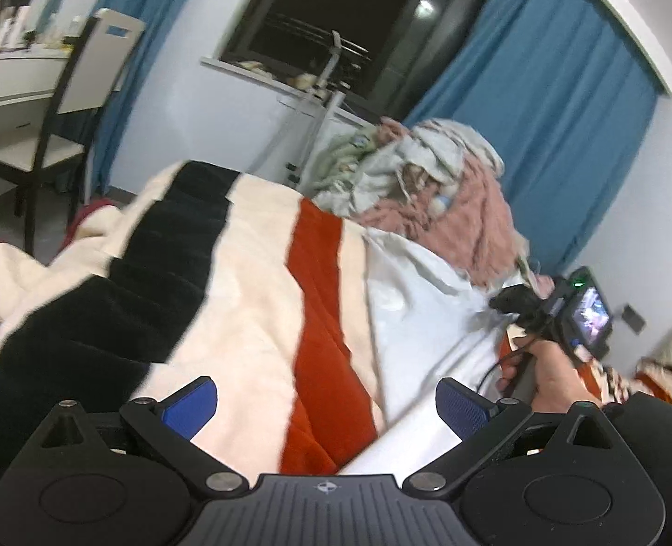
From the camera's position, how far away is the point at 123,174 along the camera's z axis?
1587 millimetres

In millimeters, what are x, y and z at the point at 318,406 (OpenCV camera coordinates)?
(-15, 113, 279)

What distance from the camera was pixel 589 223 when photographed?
1.832m

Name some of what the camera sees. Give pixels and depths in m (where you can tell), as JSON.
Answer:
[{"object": "white garment", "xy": [421, 317], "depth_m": 0.493}, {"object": "drying rack", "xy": [324, 94], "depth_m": 1.305}, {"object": "chair", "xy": [68, 113]}]

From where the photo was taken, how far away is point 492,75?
1436 mm

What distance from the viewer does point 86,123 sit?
1212 millimetres

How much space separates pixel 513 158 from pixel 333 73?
1.081 meters

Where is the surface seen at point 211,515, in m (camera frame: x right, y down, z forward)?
(-0.022, 0.042, 0.046)

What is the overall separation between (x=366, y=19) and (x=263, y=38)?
53.9 centimetres

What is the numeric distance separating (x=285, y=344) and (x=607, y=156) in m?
2.367

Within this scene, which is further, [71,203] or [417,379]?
[71,203]

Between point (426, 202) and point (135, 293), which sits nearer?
point (135, 293)

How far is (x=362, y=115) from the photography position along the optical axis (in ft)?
5.499

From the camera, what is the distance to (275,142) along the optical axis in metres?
1.374

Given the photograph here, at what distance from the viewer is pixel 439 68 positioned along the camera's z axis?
1591mm

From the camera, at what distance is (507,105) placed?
151.8cm

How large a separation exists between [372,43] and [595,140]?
145.9 centimetres

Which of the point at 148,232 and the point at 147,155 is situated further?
the point at 147,155
